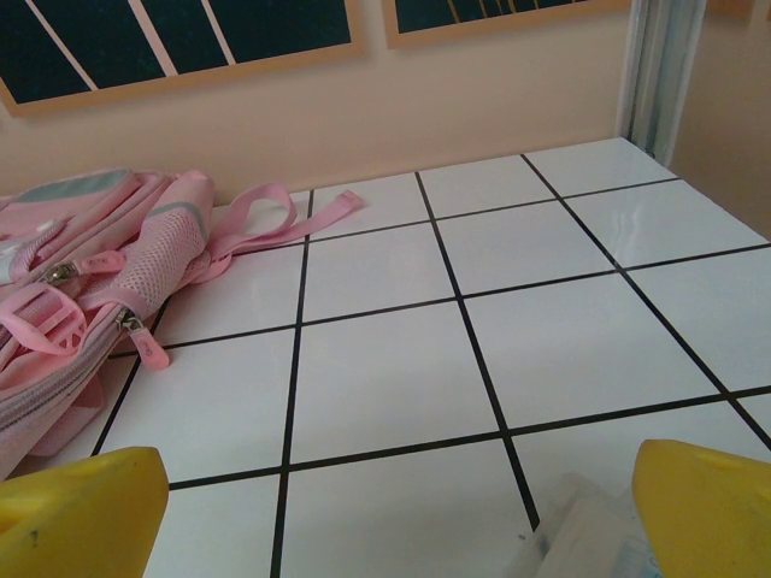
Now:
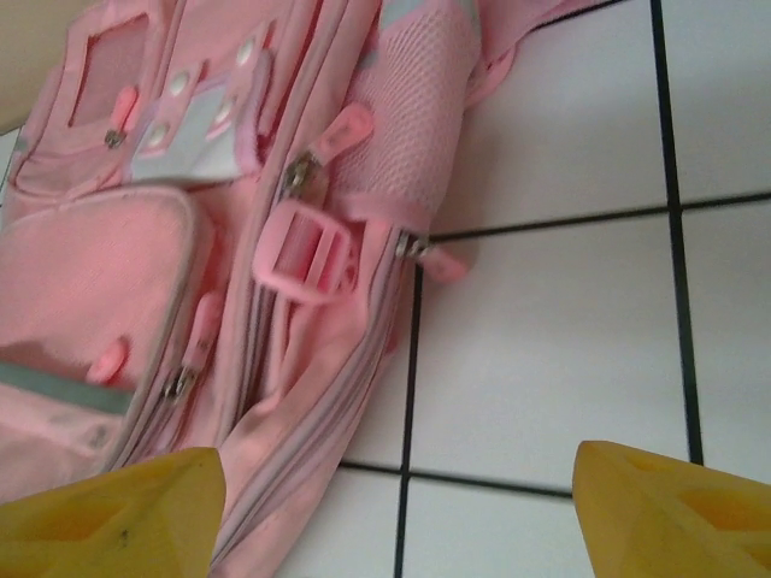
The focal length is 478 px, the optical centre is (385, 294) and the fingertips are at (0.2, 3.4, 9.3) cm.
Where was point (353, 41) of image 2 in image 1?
[125, 229]
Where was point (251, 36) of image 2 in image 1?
[53, 218]
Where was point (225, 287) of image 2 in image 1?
out of view
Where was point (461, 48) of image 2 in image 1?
[190, 234]
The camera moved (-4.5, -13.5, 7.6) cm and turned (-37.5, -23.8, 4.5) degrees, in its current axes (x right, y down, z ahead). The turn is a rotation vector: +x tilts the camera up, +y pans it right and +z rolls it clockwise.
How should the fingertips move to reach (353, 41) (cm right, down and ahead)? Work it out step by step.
Same point in image 1: (125, 229)
Lens distortion: small
With the camera's turn undone = (125, 229) rotated by (37.5, 23.8, -4.5) degrees = (287, -124)
Parallax in y = -124 - 41 = -165 px
Pixels from centre = -124 - 294 = -418 px
Depth = (focal length × move down - pixels from centre × move ahead) / parallax = (478 × (-13.5) - (-418) × 7.6) / (-165) = (-6453 - (-3176.8)) / (-165) = -3276.2 / (-165) = 19.9 cm
Right of the camera = (x - centre x) × depth / focal length = (353 - 385) × 19.9 / 478 = -1.3 cm
Down from the camera = (y - centre y) × depth / focal length = (41 - 294) × 19.9 / 478 = -10.5 cm
Offset = (right, down, depth) - fingertips = (-1.3, -10.5, 19.9) - (0.2, 3.4, 9.3) = (-1.5, -13.9, 10.6) cm
Is that point where the fingertips would close? no
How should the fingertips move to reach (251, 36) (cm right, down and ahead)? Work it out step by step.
Same point in image 1: (53, 218)
Lens distortion: small
With the camera's turn undone = (53, 218) rotated by (37.5, 23.8, -4.5) degrees = (217, -116)
Parallax in y = -116 - 36 = -152 px
Pixels from centre = -116 - 294 = -410 px
Depth = (focal length × move down - pixels from centre × move ahead) / parallax = (478 × (-13.5) - (-410) × 7.6) / (-152) = (-6453 - (-3116)) / (-152) = -3337 / (-152) = 22.0 cm
Right of the camera = (x - centre x) × depth / focal length = (251 - 385) × 22.0 / 478 = -6.2 cm
Down from the camera = (y - centre y) × depth / focal length = (36 - 294) × 22.0 / 478 = -11.9 cm
Offset = (right, down, depth) - fingertips = (-6.2, -11.9, 22.0) - (0.2, 3.4, 9.3) = (-6.4, -15.3, 12.7) cm
Is that point where the fingertips would close? no
